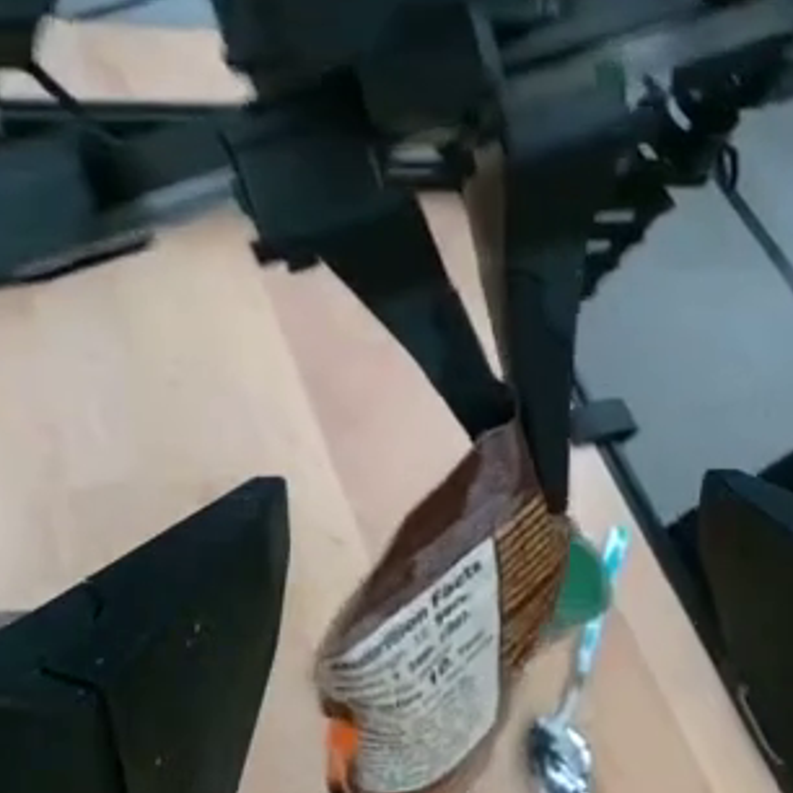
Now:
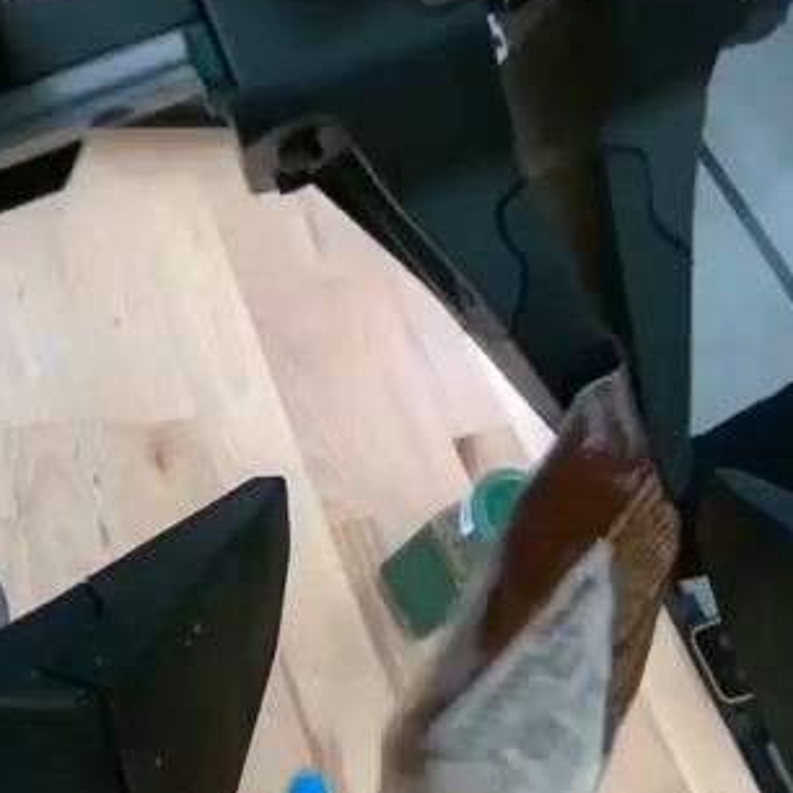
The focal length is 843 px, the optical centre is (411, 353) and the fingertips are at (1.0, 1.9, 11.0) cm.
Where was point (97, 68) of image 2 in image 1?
[173, 191]
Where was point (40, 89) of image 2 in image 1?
[137, 203]
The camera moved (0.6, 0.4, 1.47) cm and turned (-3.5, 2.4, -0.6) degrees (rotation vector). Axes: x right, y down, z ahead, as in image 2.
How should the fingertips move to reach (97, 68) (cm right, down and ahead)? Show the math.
Same point in image 1: (173, 191)
Lens distortion: small
With the camera's turn undone = (173, 191) rotated by (3.5, -2.4, 0.6) degrees = (133, 132)
Parallax in y = 132 - 68 = 64 px
Pixels from centre = 132 - 353 = -221 px
Depth = (focal length × move down - pixels from centre × move ahead) / parallax = (843 × 0.4 - (-221) × 1.47) / 64 = (337.2 - (-324.87)) / 64 = 662.07 / 64 = 10.3 cm
Right of the camera = (x - centre x) × depth / focal length = (97 - 411) × 10.3 / 843 = -3.8 cm
Down from the camera = (y - centre y) × depth / focal length = (68 - 353) × 10.3 / 843 = -3.5 cm
From the fingertips = (right, down, depth) - fingertips = (-3.8, -3.5, 10.3) - (1.0, 1.9, 11.0) = (-4.8, -5.4, -0.7) cm
Would closing now pinch that exact spot? no
